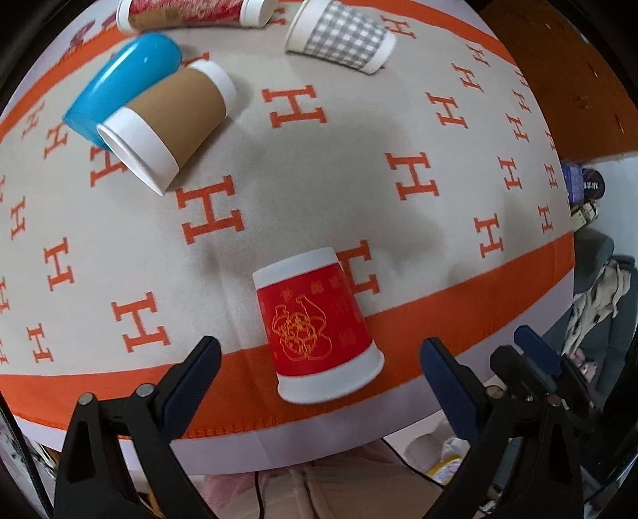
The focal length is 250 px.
**For a two-finger grasp, how wide is the red cup (centimetres)? Roughly is fine.**
5 centimetres

